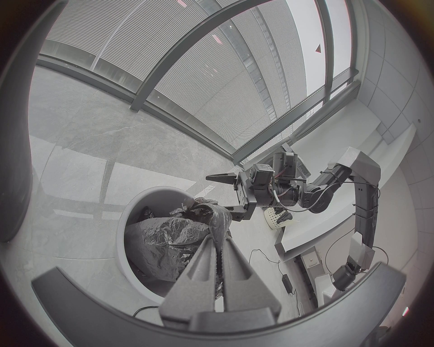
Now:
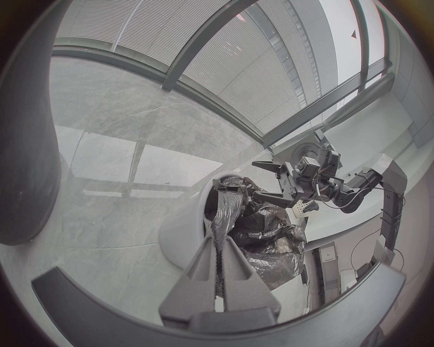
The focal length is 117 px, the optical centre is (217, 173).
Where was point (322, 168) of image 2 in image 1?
moved
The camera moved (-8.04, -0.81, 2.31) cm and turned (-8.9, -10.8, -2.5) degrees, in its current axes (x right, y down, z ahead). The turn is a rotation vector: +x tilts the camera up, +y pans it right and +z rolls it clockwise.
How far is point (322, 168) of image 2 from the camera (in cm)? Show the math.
Same point in image 1: it moved, so can't triangulate
Estimated depth ≈ 19.5 cm
